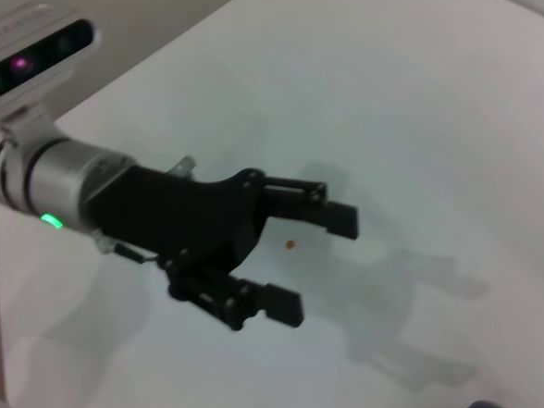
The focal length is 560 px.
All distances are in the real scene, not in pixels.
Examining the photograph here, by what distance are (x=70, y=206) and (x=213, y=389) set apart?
18.2 centimetres

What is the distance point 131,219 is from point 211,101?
14.37 inches

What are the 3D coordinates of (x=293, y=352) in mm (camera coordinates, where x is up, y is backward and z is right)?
(-106, -399, 16)

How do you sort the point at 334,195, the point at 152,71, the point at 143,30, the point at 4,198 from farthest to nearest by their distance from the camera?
the point at 143,30 → the point at 152,71 → the point at 334,195 → the point at 4,198

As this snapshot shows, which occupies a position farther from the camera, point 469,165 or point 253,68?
point 253,68

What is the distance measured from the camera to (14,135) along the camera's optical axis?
31.0 centimetres

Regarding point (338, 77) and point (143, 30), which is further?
point (143, 30)

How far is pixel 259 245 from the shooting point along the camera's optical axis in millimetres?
473

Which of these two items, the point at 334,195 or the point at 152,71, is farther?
the point at 152,71

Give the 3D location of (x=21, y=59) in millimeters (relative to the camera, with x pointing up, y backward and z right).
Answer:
(71, -282, -123)

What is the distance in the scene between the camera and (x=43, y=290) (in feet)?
1.834

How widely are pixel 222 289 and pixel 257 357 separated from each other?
0.615 ft

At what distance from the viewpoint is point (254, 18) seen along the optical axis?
700 millimetres

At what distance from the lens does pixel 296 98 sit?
0.571m

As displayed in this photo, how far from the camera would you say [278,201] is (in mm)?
282

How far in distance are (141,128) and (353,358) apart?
402mm

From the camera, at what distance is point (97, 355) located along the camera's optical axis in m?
0.477

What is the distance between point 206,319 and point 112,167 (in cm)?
18.3

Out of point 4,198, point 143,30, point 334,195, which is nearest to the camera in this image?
point 4,198

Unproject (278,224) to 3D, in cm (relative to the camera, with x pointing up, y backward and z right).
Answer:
(-1.7, -47.8, 0.5)

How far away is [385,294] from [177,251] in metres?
0.187

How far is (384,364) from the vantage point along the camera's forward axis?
14.35 inches

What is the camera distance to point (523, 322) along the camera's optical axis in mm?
344
